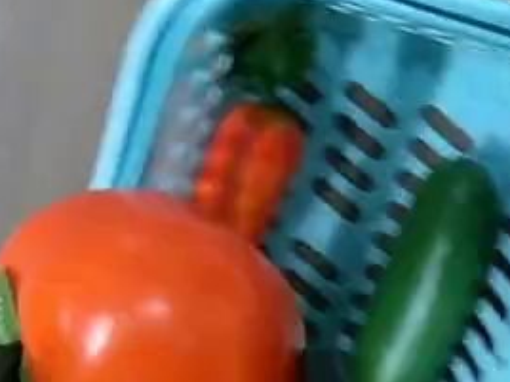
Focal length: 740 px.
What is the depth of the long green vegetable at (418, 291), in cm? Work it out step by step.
True size ≈ 4.6 cm
Edges: (381, 277), (474, 313)
Apparent size = sqrt((474 - 381)^2 + (313 - 277)^2) = 100 px
Distance = focal length * true size / apparent size = 740 * 4.6 / 100 = 34.0 cm
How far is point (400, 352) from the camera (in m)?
0.357
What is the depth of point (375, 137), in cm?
38.4
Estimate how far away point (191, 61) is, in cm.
26.8
